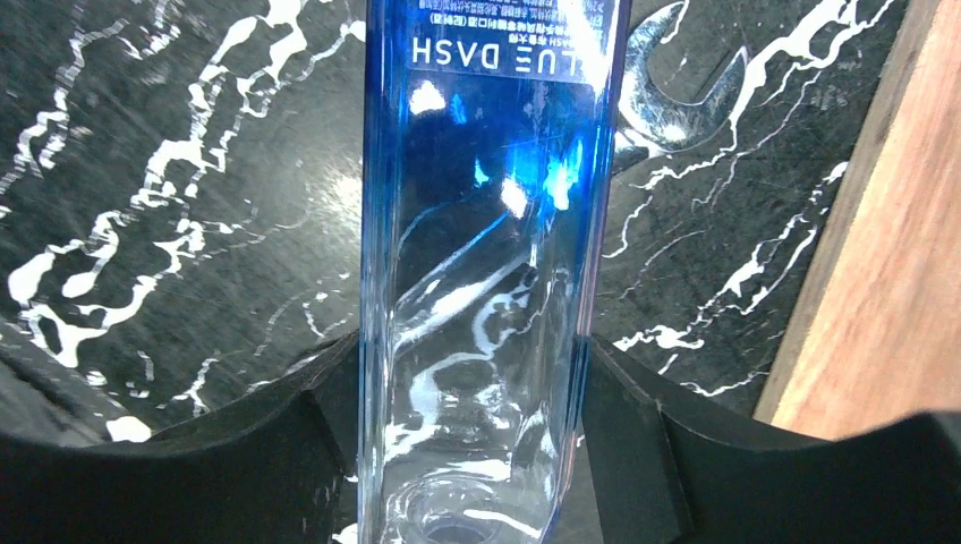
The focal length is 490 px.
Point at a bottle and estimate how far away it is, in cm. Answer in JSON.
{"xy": [492, 96], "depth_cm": 10.8}
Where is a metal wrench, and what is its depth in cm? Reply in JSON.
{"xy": [665, 125], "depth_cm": 18.2}
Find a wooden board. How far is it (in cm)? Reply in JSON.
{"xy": [866, 368], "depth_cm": 20.1}
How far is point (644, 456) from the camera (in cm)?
8.6
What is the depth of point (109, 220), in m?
0.188
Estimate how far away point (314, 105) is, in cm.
17.7
